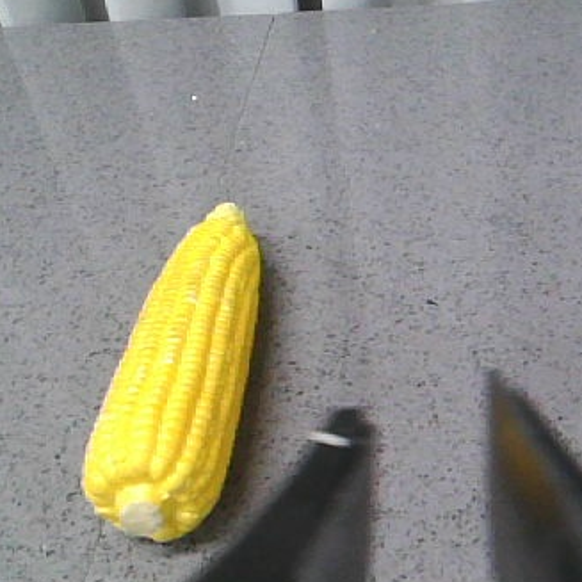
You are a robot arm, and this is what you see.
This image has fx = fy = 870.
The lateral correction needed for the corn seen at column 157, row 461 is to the left.
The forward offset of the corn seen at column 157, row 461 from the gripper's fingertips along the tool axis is 148 millimetres.
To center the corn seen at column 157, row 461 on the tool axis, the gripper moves 91 millimetres left and 105 millimetres down.
